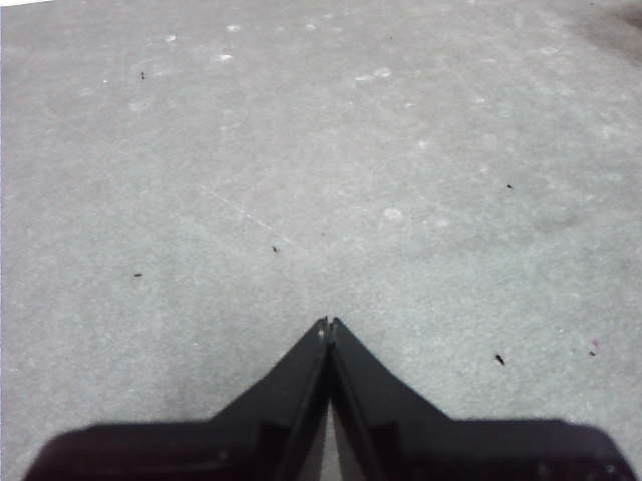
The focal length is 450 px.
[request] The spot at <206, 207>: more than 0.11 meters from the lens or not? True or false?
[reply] True
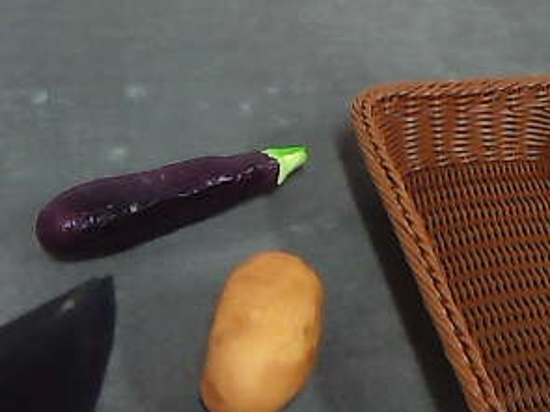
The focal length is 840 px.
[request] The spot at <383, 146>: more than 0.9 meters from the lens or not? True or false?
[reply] False
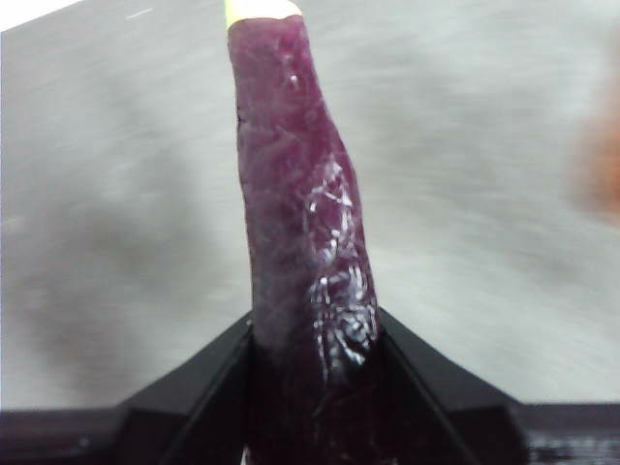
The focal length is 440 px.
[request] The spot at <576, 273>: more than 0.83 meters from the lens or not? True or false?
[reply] False
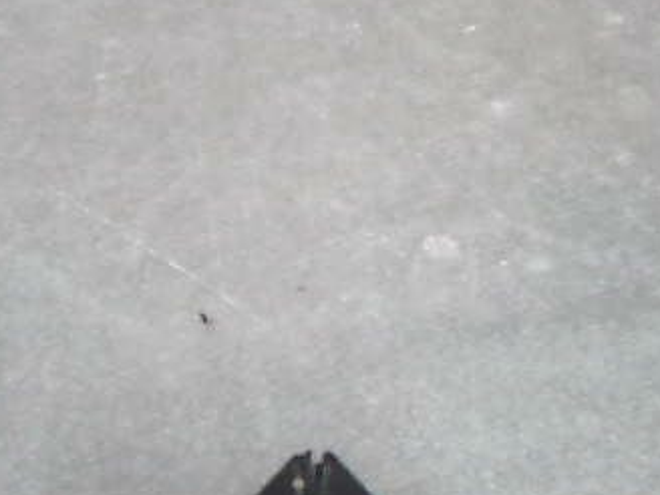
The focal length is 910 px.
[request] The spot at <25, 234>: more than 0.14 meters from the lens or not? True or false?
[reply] True
